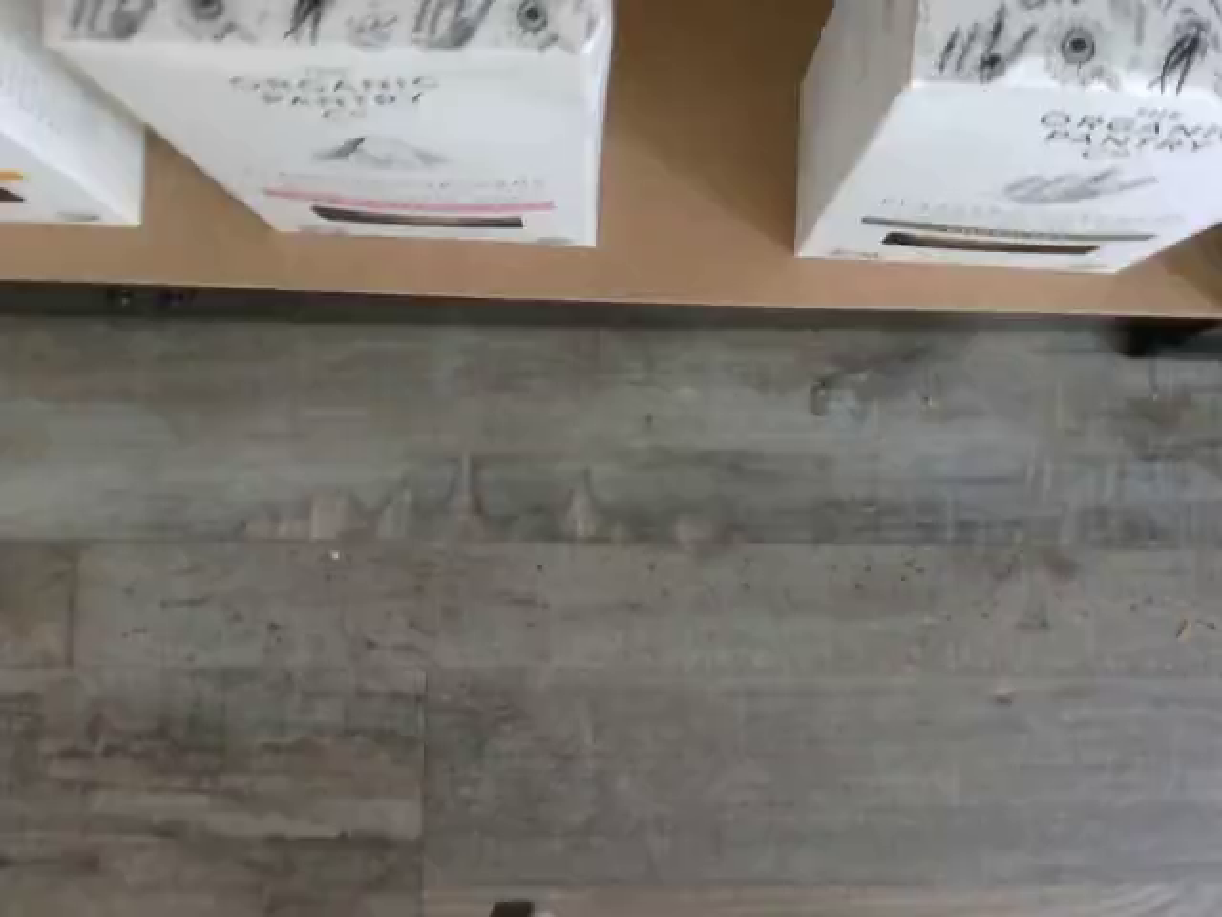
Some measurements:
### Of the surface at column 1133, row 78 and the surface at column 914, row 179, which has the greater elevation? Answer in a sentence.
The surface at column 1133, row 78 is higher.

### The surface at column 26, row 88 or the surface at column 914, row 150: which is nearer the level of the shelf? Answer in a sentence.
It's the surface at column 26, row 88.

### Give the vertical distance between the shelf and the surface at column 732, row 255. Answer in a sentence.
Its height is 0 centimeters.

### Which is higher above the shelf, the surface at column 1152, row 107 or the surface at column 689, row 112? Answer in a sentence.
It's the surface at column 1152, row 107.

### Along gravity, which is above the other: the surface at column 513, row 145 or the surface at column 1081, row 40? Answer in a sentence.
It's the surface at column 1081, row 40.

